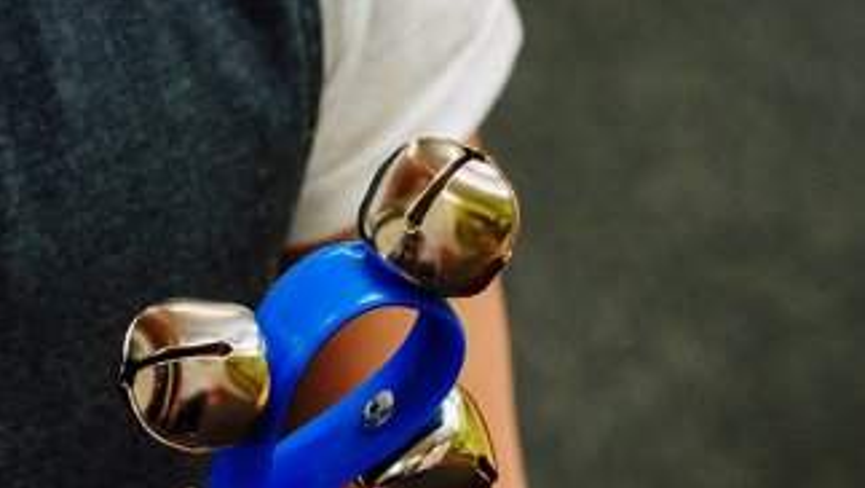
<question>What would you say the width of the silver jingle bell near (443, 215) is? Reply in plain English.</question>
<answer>Somewhere near 23 millimeters.</answer>
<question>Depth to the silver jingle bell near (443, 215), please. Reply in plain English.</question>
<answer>Looks like 374 millimeters.</answer>
